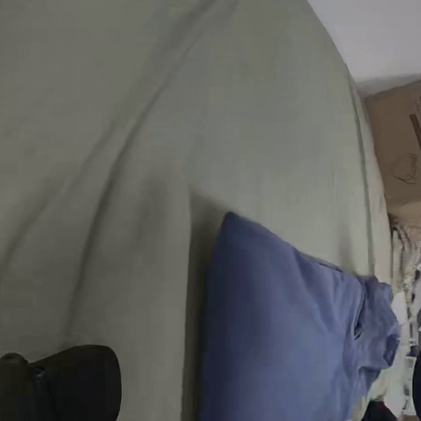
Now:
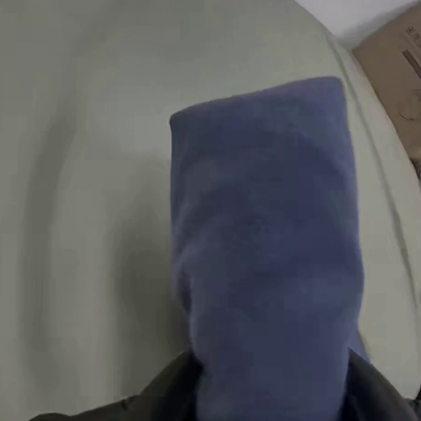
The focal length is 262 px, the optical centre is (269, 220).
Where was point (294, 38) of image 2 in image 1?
[328, 76]
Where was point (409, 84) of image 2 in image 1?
[406, 146]
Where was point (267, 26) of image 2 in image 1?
[312, 59]
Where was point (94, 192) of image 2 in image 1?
[174, 183]
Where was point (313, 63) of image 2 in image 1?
[338, 106]
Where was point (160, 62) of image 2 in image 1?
[239, 68]
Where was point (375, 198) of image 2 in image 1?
[361, 246]
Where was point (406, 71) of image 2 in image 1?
[408, 134]
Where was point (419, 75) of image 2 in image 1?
[419, 141]
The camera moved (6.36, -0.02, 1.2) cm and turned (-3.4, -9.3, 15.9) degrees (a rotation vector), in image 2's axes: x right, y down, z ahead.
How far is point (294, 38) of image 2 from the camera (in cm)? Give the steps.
In image 1: (328, 76)
Lens distortion: too large to triangulate
Estimated depth ≈ 47.1 cm
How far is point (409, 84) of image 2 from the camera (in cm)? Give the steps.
In image 1: (406, 146)
Lens distortion: too large to triangulate
Estimated depth ≈ 83.0 cm
